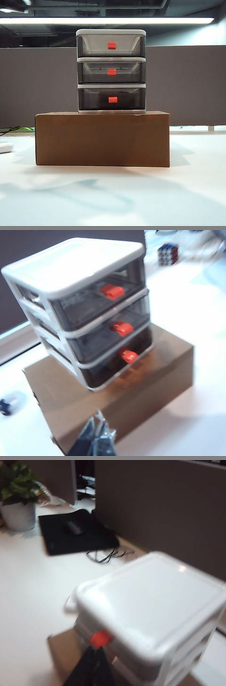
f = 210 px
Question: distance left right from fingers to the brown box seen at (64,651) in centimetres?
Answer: Left: 8.3 centimetres.

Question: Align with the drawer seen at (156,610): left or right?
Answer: Right.

